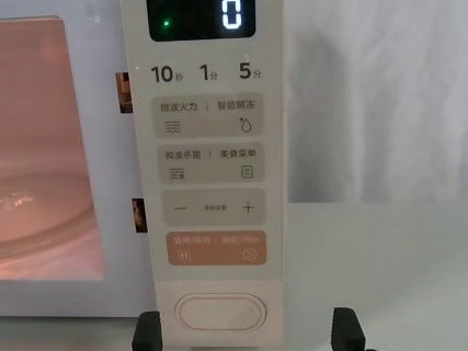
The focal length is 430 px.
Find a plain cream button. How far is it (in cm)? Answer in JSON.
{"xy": [232, 313], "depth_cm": 27.3}
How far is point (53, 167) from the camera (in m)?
0.517
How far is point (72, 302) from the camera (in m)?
0.310
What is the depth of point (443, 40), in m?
0.524
